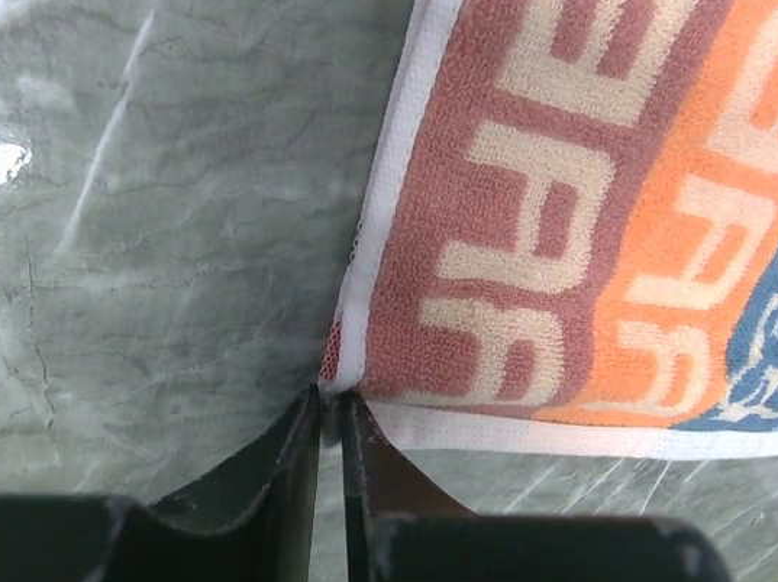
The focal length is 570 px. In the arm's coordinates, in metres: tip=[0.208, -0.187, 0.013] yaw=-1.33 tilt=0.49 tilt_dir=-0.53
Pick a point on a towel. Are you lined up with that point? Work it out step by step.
Towel: pixel (581, 275)
Where the gripper would land: (328, 400)
Gap right in the picture: about 0.069 m
Gap up in the picture: about 0.029 m
Picture right, in the arm's axes = (cos(yaw), sin(yaw)) = (cos(-1.33), sin(-1.33)) = (0.238, -0.971)
Picture up, in the arm's axes = (-sin(yaw), cos(yaw)) = (0.971, 0.238)
Move = gap right * picture right + gap up * picture up = 0.069 * (0.238, -0.971) + 0.029 * (0.971, 0.238) = (0.045, -0.060) m
New position = tip + move = (0.208, -0.187) + (0.045, -0.060) = (0.253, -0.247) m
Distance to move = sqrt(0.045^2 + (-0.060)^2) = 0.075 m
Lined up (within 0.02 m)? 0.075 >= 0.02, so no
